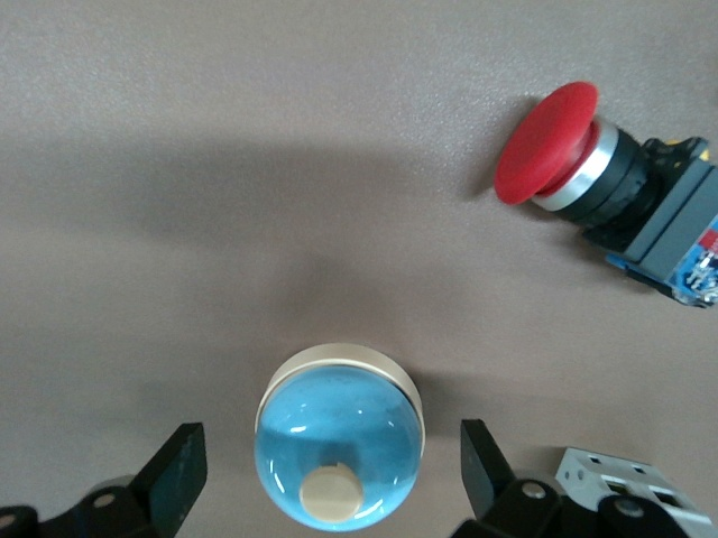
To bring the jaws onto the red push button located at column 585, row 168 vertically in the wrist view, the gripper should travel 0.092 m up.
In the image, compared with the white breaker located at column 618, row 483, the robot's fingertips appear higher.
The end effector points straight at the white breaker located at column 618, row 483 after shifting 0.103 m to the right and 0.015 m down.
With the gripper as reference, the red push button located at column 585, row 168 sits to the right.
